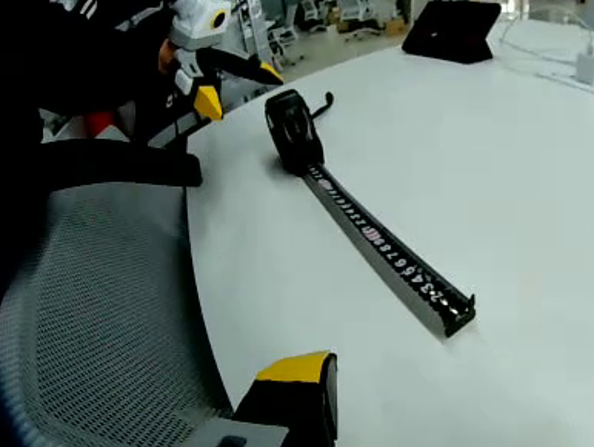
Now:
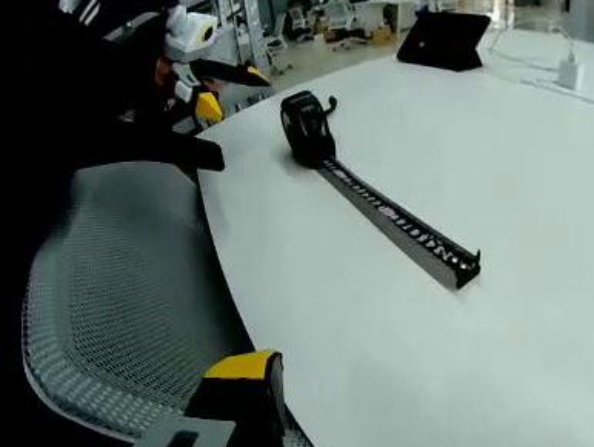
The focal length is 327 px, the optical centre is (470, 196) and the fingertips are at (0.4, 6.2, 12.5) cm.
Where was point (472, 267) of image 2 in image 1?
[464, 313]
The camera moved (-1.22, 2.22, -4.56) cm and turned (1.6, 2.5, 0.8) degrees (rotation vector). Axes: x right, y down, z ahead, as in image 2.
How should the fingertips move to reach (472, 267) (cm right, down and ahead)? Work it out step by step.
In image 1: (464, 313)
Lens distortion: small
Without the rotation = (464, 313) rotated by (-1.6, -2.5, -0.8) degrees = (451, 324)
Shift in y = 324 - 267 = 57 px
Pixels from centre = 324 - 196 = 128 px
Depth = (focal length * move down - pixels from centre * move ahead) / shift = (327 * 2.22 - 128 * (-4.56)) / 57 = (725.94 - (-583.68)) / 57 = 1309.62 / 57 = 23.0 cm
Right of the camera = (x - centre x) * depth / focal length = (472 - 470) * 23.0 / 327 = 0.1 cm
Down from the camera = (y - centre y) * depth / focal length = (267 - 196) * 23.0 / 327 = 5.0 cm
From the fingertips = (right, down, depth) - fingertips = (0.1, 5.0, 23.0) - (0.4, 6.2, 12.5) = (-0.3, -1.2, 10.5) cm
Would the fingertips close on that exact spot? no
